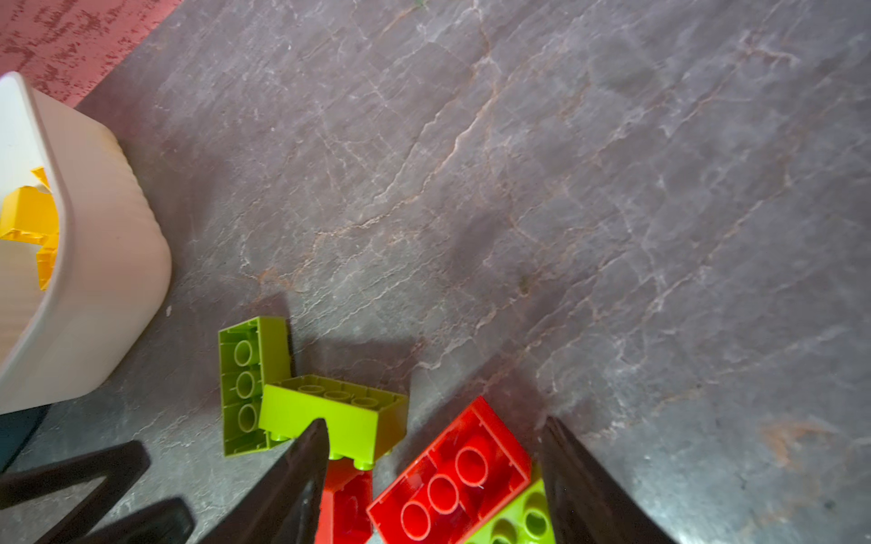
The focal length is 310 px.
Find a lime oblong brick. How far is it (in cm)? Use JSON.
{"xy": [364, 412], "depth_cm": 12.9}
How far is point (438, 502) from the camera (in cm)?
12.1
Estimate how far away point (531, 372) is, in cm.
13.7
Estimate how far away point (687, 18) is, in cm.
13.8
